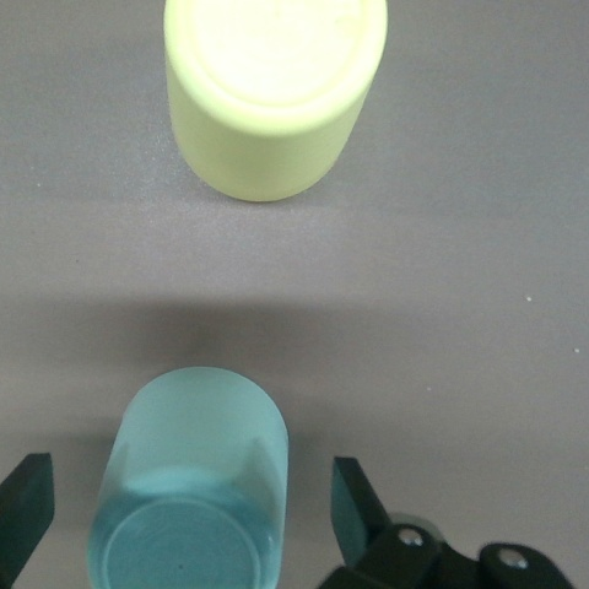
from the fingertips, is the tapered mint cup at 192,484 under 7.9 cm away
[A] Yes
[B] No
[A] Yes

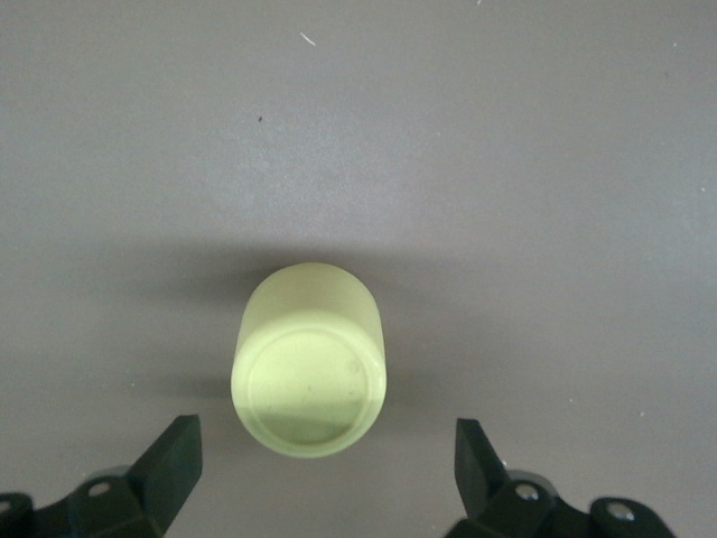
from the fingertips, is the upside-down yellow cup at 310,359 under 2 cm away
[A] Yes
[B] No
[B] No

